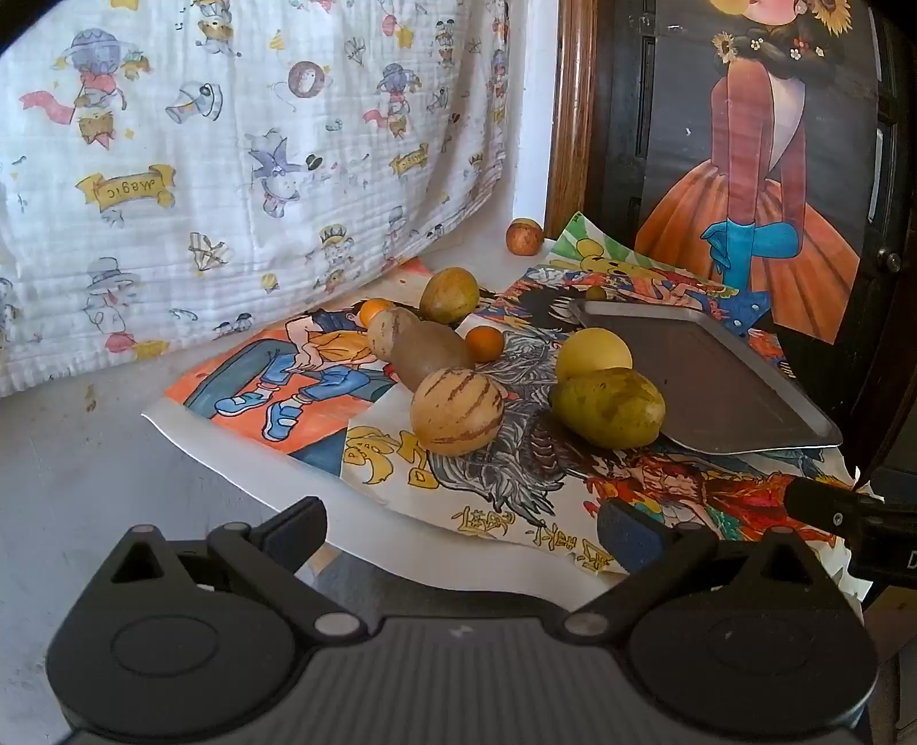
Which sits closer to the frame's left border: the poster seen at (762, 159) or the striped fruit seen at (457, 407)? the striped fruit
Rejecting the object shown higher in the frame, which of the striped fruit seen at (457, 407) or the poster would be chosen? the striped fruit
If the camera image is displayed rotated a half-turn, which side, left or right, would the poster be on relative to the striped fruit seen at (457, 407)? left
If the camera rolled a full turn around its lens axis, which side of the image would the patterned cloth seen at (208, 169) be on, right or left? left
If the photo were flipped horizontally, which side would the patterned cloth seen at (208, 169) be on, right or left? right
